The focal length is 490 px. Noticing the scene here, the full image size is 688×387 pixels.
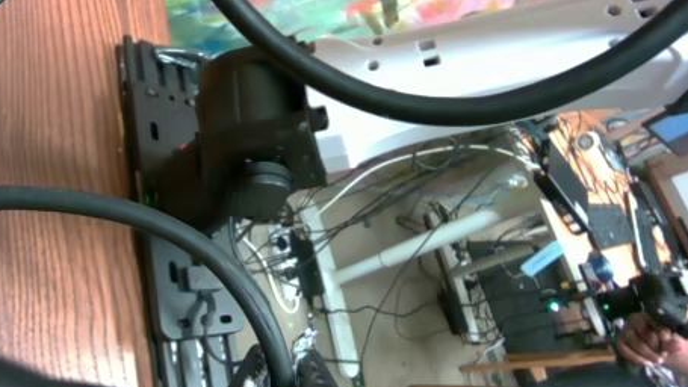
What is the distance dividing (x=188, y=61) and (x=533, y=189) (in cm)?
98.6

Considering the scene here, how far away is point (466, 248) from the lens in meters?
2.673

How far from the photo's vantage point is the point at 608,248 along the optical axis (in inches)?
51.07

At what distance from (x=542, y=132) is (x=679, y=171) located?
2617 millimetres

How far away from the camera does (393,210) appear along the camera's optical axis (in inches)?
87.64

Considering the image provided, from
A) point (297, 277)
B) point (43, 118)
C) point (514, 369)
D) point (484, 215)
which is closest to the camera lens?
point (43, 118)

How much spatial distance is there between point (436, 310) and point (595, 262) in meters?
1.147

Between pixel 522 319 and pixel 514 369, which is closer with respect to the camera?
pixel 514 369

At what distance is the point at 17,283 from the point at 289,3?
0.865 meters

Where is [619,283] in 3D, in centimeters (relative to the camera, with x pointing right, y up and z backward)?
(65.6, -21.6, -124.3)

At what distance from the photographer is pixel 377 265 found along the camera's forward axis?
5.555 feet

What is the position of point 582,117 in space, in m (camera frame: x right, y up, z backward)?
(0.762, 0.245, -1.662)

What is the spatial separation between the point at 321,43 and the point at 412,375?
1.857 meters

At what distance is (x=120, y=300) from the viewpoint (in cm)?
31.8

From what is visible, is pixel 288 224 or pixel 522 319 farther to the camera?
pixel 522 319

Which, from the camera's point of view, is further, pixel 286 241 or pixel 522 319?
pixel 522 319

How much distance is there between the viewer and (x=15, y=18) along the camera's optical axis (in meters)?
0.338

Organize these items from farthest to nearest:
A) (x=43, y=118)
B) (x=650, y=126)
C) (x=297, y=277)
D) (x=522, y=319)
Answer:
(x=522, y=319)
(x=650, y=126)
(x=297, y=277)
(x=43, y=118)

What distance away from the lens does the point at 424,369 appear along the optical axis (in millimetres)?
2007

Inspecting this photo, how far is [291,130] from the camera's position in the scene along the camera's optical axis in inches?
9.81

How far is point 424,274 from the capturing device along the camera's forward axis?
230.1 cm

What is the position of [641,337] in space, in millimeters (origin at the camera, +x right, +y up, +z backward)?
(572, -280, -1003)

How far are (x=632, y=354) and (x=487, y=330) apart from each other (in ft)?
5.046
